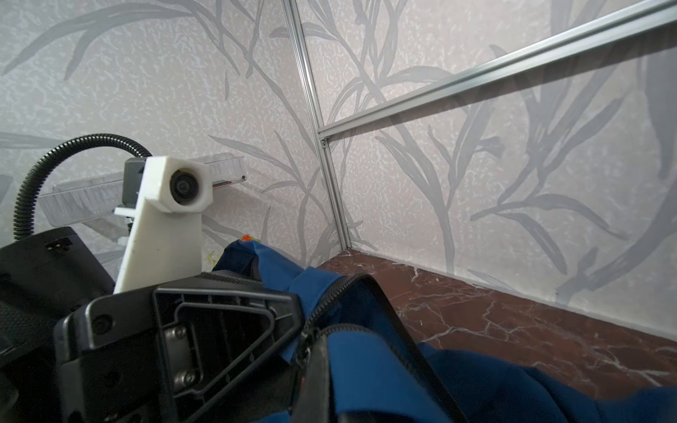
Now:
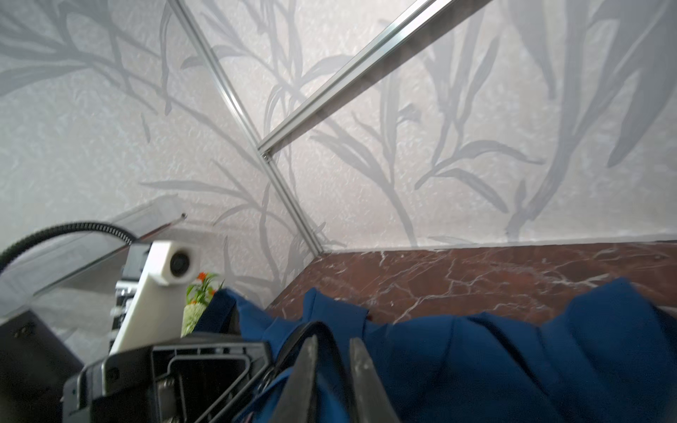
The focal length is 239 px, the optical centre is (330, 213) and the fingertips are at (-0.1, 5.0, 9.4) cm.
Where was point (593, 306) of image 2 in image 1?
[669, 406]
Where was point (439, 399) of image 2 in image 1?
out of view
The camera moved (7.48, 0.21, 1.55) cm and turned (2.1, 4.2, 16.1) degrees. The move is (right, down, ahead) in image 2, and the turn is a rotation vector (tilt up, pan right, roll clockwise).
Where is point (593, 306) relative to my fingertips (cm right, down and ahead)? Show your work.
In image 1: (669, 406)
Lens distortion: small, but non-square pixels can throw off triangulation
Depth ~ 18.7 cm
Right of the camera ~ 20.8 cm
Down from the camera ~ 6.8 cm
From the fingertips = (right, down, depth) - fingertips = (20.8, 6.8, 18.7) - (-0.1, 5.0, 9.4) = (20.9, 1.8, 9.3) cm
Between the fingers? no
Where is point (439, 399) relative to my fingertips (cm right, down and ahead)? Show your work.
In image 1: out of view, so can't triangulate
Depth ~ 20.6 cm
Right of the camera ~ 9.5 cm
Down from the camera ~ 15.1 cm
From the fingertips = (right, down, depth) - fingertips = (9.5, 15.1, 20.6) - (-0.1, 5.0, 9.4) = (9.6, 10.1, 11.2) cm
Between the fingers? no
